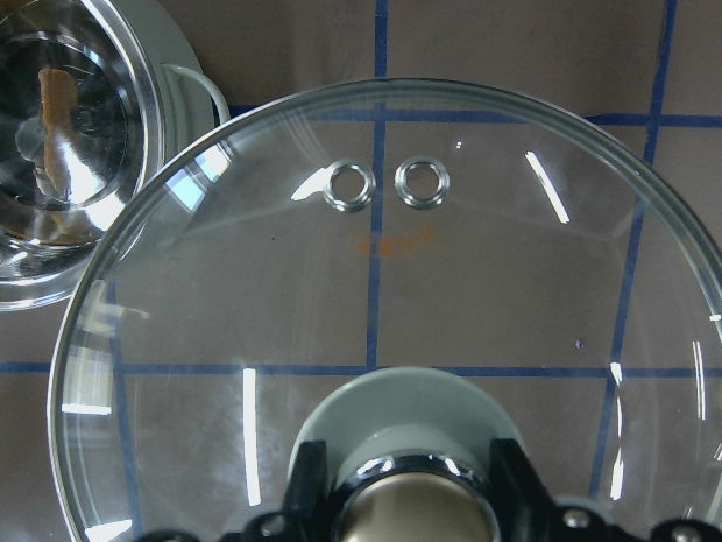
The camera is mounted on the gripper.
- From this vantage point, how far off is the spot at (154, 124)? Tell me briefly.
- The spot at (154, 124) sits 32.8cm from the camera.
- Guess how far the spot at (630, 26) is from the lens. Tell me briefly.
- The distance from the camera to the spot at (630, 26) is 43.4cm.
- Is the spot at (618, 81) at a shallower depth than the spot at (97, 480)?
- no
